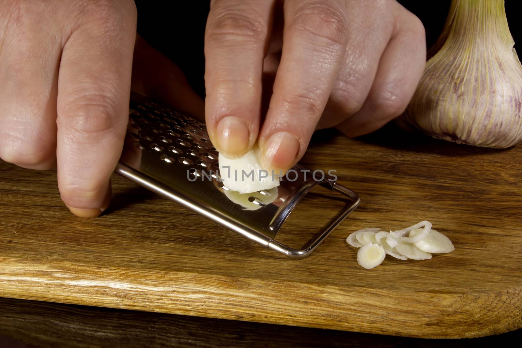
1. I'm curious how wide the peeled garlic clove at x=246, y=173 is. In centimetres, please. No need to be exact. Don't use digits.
Two centimetres.
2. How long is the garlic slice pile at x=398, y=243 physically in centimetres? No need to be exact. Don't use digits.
Three centimetres.
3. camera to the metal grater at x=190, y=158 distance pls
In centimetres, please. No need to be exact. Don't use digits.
Twenty-four centimetres.
